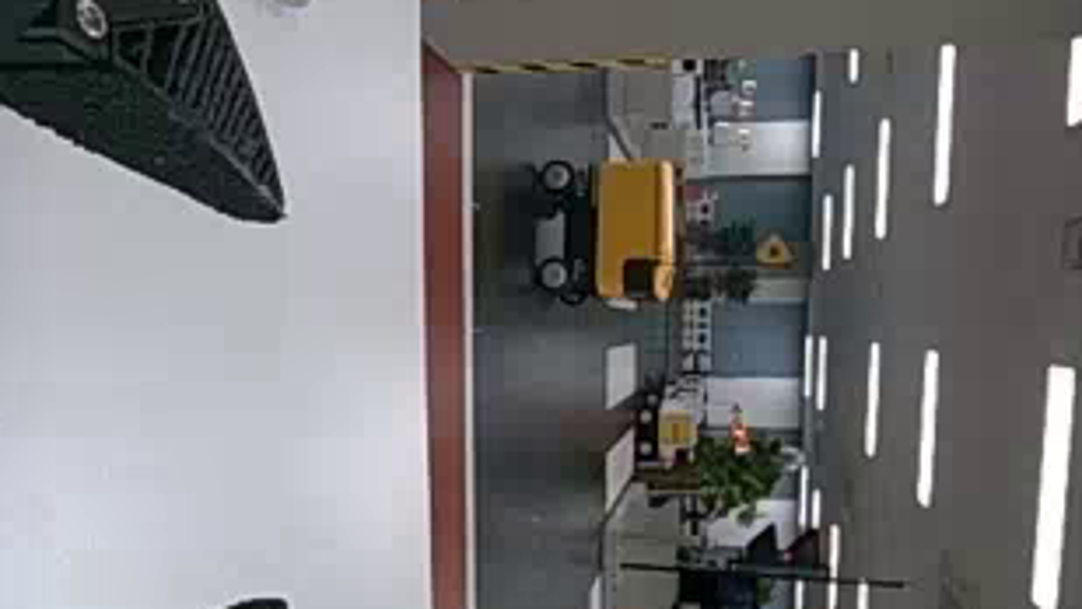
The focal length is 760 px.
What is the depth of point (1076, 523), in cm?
357.6
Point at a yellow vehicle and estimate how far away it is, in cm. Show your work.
Position in the image: (614, 204)
Edge pixels: (609, 162), (609, 299)
Apparent size = 299 - 162 = 137 px
Physical size ~ 73.5 cm
Depth = focal length * physical size / apparent size = 760 * 73.5 / 137 = 407.7 cm
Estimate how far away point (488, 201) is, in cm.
341.9
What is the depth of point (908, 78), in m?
7.23
